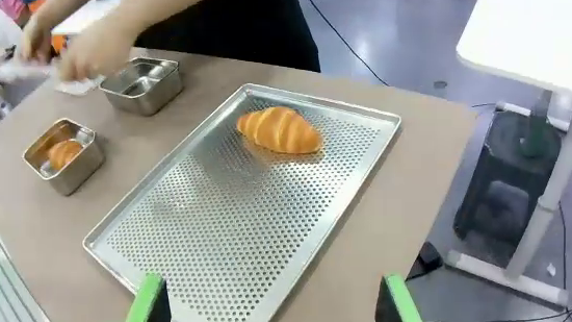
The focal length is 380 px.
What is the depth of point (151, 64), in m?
0.794
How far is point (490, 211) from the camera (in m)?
1.315
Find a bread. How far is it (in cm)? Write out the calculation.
Position in the image: (276, 128)
Endpoints: (277, 151), (282, 107)
Size in pixels = sqrt((282 - 277)**2 + (151 - 107)**2) = 44 px
True size ~ 6.4 cm
Distance = focal length * true size / size in pixels = 380 * 6.4 / 44 = 55.3 cm
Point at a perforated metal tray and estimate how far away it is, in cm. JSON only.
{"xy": [232, 217], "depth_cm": 48.5}
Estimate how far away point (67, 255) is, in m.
0.509
